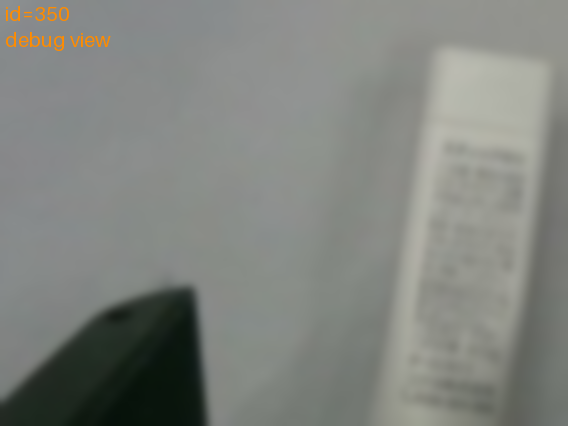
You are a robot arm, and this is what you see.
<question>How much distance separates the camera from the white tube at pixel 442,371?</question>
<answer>roughly 111 mm</answer>
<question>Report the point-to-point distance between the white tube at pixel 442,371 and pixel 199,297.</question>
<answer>roughly 46 mm</answer>
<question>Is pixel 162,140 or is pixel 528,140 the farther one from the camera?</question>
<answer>pixel 162,140</answer>
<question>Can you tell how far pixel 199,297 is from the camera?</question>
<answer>roughly 139 mm</answer>
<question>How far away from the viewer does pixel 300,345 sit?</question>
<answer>roughly 136 mm</answer>
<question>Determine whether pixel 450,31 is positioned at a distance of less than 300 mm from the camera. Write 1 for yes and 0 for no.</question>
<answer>1</answer>
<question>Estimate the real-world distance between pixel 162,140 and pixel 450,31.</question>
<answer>roughly 52 mm</answer>
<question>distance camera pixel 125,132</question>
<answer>roughly 145 mm</answer>
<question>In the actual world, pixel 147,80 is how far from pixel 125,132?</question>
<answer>roughly 10 mm</answer>
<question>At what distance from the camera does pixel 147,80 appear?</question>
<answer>roughly 146 mm</answer>
